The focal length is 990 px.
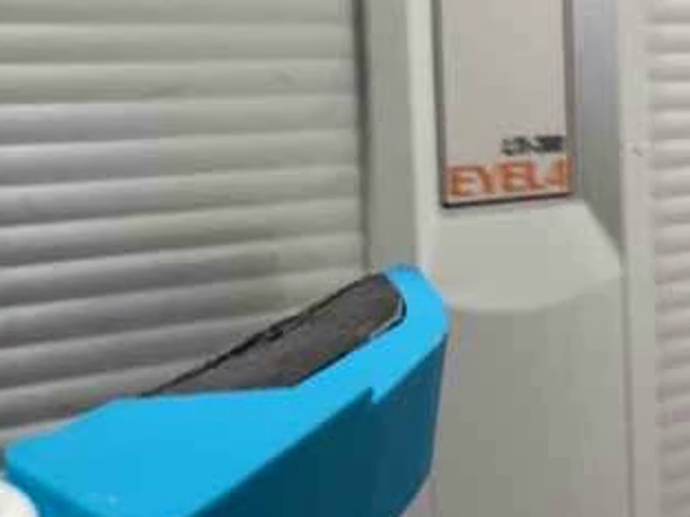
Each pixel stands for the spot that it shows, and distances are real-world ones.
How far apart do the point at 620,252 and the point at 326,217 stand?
0.211 ft

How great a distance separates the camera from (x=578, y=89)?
19.9cm

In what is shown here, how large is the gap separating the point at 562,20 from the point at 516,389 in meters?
0.073

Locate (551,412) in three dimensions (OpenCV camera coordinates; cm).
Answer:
(4.0, 3.0, 20.4)

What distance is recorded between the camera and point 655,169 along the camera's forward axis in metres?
0.208

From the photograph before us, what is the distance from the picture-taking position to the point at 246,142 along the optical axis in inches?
6.77

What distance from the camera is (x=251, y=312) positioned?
0.177 metres

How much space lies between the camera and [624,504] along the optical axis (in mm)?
213

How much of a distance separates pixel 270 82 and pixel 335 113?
0.014 metres

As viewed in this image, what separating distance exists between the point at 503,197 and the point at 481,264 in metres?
0.014

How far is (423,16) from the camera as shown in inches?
7.25

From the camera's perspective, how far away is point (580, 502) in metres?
0.209

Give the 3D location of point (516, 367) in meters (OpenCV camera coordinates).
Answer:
(0.033, 0.021, 0.200)

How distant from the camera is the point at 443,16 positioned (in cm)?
18.7

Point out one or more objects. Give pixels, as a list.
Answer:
- ribbed incubator door (113, 133)
